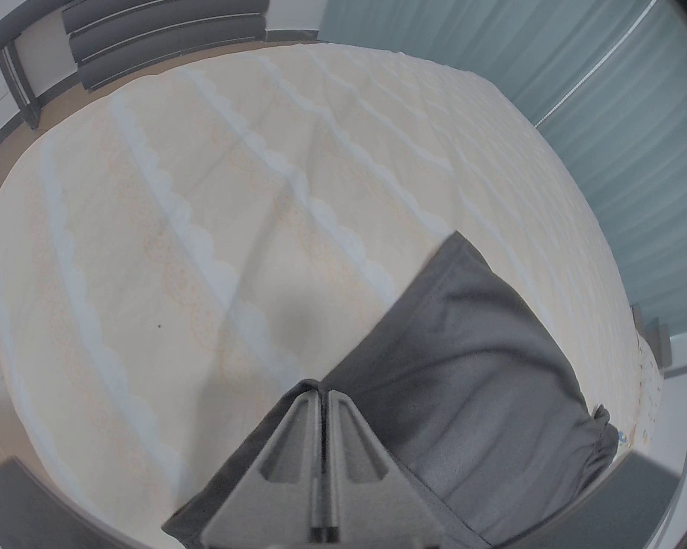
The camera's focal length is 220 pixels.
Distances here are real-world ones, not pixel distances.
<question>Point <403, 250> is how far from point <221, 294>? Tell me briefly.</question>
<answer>Looks like 12.1 cm.</answer>
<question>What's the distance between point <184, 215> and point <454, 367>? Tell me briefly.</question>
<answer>That's roughly 19.1 cm.</answer>
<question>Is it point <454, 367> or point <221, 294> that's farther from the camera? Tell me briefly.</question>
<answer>Point <454, 367>, I'd say.</answer>
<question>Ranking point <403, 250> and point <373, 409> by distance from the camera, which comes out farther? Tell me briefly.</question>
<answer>The more distant is point <403, 250>.</answer>
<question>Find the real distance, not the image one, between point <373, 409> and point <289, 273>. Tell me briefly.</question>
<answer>roughly 8.8 cm</answer>
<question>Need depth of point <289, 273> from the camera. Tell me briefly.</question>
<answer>12.2 cm or so.</answer>
